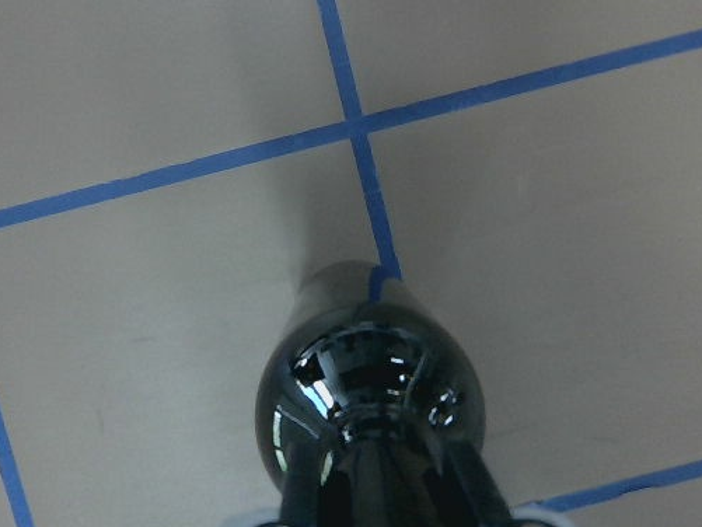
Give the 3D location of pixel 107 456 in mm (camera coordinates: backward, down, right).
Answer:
(-373, 111, -140)

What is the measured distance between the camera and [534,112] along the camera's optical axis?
361mm

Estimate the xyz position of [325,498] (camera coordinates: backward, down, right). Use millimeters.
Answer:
(-148, 53, -6)

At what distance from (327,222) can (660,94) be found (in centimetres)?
19.9

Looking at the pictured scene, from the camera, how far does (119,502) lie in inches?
14.80

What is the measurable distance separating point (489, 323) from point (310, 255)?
109 millimetres

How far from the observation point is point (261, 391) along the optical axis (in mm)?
211

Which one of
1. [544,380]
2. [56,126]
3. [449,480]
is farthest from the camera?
[544,380]

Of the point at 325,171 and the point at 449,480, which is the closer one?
the point at 449,480

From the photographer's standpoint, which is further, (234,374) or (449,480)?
(234,374)

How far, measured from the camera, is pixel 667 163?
367mm

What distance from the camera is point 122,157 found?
1.168ft

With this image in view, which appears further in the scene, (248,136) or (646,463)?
(646,463)

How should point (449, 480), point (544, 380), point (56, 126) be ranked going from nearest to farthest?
point (449, 480)
point (56, 126)
point (544, 380)

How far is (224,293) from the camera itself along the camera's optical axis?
365 mm

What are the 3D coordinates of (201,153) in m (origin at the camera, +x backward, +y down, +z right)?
(-0.357, -0.061, -0.083)

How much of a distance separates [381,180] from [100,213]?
159 millimetres

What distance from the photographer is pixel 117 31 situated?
34.9 centimetres

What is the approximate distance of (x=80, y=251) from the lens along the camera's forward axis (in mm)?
360

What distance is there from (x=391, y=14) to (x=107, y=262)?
210mm

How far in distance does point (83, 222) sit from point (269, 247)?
0.345 feet

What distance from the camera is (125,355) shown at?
0.367m

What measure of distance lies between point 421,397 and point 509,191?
0.655ft
